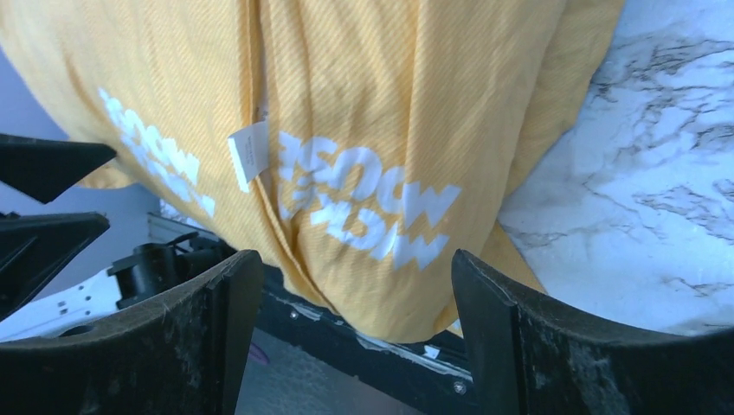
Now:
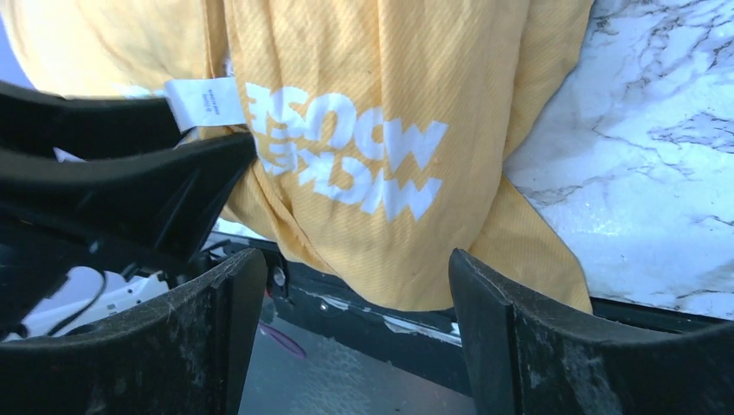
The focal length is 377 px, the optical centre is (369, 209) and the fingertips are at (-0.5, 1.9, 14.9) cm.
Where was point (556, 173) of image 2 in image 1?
[545, 219]
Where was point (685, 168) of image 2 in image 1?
[661, 232]
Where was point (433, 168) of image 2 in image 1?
[442, 226]
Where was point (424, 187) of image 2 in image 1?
[432, 242]
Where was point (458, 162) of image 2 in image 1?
[464, 220]
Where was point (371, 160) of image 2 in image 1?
[388, 213]
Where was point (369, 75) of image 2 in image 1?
[397, 137]
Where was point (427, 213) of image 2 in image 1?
[431, 264]
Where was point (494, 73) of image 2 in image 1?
[504, 138]
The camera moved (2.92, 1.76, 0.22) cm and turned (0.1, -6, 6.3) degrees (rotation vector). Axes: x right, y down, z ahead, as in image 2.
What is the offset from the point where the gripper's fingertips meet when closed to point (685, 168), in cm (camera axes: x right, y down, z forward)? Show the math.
Match in image 1: (661, 232)
Lens distortion: small
Corrected for the turn = (661, 232) rotated by (-0.1, 6, -6.3) degrees = (731, 197)
Shift in x = 731 − 685 = 46 px
Pixels from centre = 731 − 369 = 362 px
Depth = (focal length × move right − pixels from centre × move ahead) / shift = (377 × 2.92 − 362 × 0.22) / 46 = (1100.84 − 79.64) / 46 = 1021.2 / 46 = 22.2 cm
Right of the camera ≈ 19.0 cm
Down from the camera ≈ -2.5 cm
From the fingertips = (right, down, depth) − fingertips = (19.0, -2.5, 22.2) − (-0.5, 1.9, 14.9) = (19.5, -4.4, 7.3) cm
If I closed now, would that point be between the fingertips? no
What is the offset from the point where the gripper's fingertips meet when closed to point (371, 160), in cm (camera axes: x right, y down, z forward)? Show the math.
Match in image 1: (388, 213)
Lens distortion: small
Corrected for the turn = (388, 213) rotated by (-0.1, 6, -6.3) degrees = (428, 209)
Shift in x = 428 − 371 = 57 px
Pixels from centre = 428 − 369 = 59 px
Depth = (focal length × move right − pixels from centre × move ahead) / shift = (377 × 2.92 − 59 × 0.22) / 57 = (1100.84 − 12.98) / 57 = 1087.86 / 57 = 19.1 cm
Right of the camera = (x − centre x) × depth / focal length = (371 − 369) × 19.1 / 377 = 0.1 cm
Down from the camera = (y − centre y) × depth / focal length = (160 − 209) × 19.1 / 377 = -2.5 cm
From the fingertips = (right, down, depth) − fingertips = (0.1, -2.5, 19.1) − (-0.5, 1.9, 14.9) = (0.6, -4.4, 4.2) cm
If I closed now, would that point be between the fingertips? no
